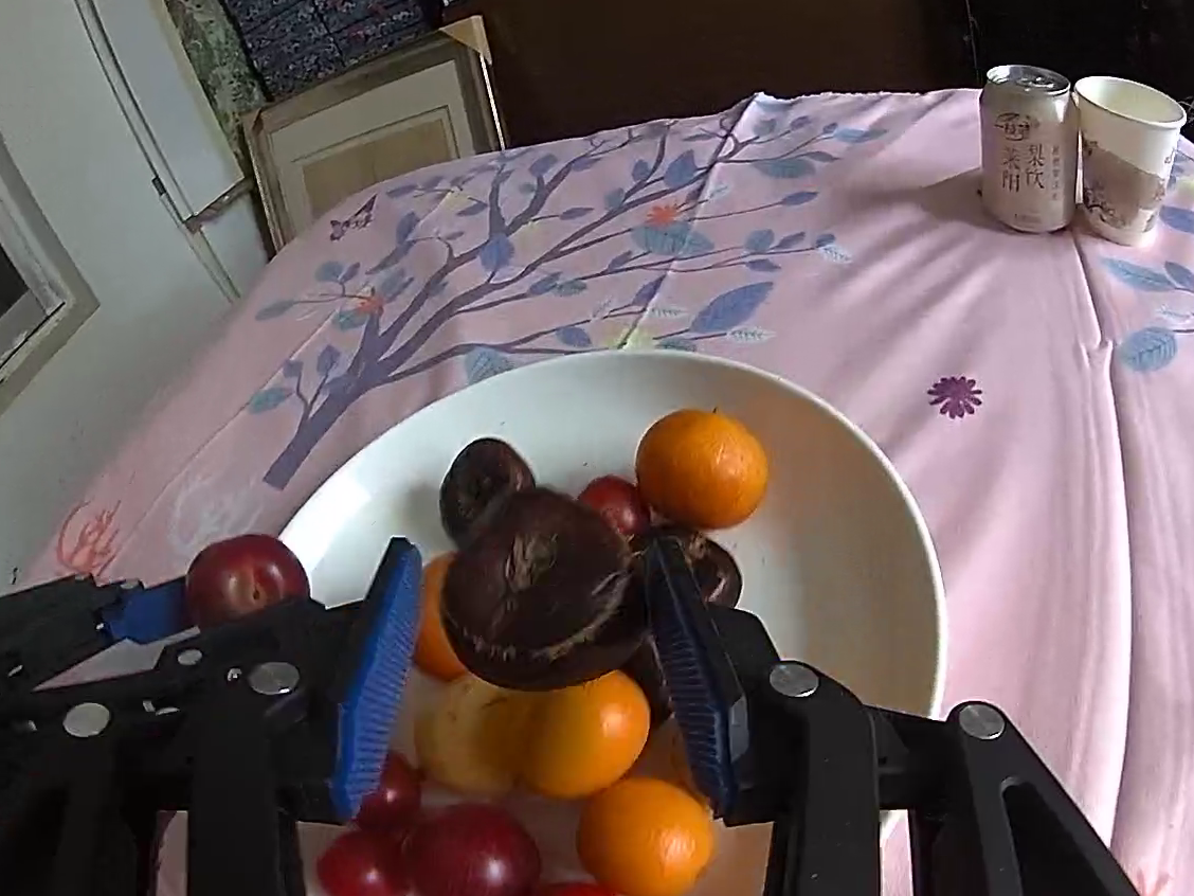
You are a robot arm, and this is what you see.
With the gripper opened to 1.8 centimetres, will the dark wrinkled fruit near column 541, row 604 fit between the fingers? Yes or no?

No.

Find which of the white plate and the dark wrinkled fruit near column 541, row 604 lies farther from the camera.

The white plate.

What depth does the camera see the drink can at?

~26.4 centimetres.

